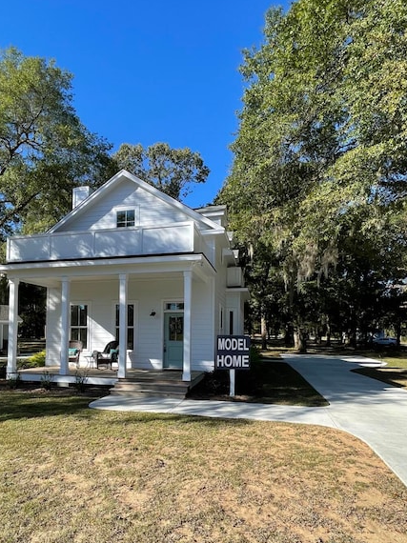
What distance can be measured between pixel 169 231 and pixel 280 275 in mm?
19875

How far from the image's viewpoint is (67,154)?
20.3 meters

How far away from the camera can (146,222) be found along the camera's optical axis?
12761 mm

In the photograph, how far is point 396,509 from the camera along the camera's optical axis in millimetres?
3604

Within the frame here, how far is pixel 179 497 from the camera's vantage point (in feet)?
11.8

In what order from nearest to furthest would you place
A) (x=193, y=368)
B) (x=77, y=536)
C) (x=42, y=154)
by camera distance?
(x=77, y=536)
(x=193, y=368)
(x=42, y=154)

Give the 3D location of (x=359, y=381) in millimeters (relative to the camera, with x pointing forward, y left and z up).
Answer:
(13363, -5675, -4080)

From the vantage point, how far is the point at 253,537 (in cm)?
295

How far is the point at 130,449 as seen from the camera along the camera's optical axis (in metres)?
5.02

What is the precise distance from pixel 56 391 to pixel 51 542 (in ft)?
25.1

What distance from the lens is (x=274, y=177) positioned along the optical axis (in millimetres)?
15023

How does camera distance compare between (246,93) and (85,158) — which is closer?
(246,93)

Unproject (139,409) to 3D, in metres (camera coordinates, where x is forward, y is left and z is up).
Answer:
(7.70, 1.44, -3.10)

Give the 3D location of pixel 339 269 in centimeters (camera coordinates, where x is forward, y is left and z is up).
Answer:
(3527, -1248, -2)

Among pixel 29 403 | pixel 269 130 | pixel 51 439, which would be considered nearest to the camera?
pixel 51 439

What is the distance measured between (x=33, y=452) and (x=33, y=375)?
6448 mm

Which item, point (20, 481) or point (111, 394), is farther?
point (111, 394)

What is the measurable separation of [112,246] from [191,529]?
9055mm

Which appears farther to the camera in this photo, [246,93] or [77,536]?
[246,93]

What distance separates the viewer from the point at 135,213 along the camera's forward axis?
12867 millimetres

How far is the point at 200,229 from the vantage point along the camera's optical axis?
12936 millimetres

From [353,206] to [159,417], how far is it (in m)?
9.73

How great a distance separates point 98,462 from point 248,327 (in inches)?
1440
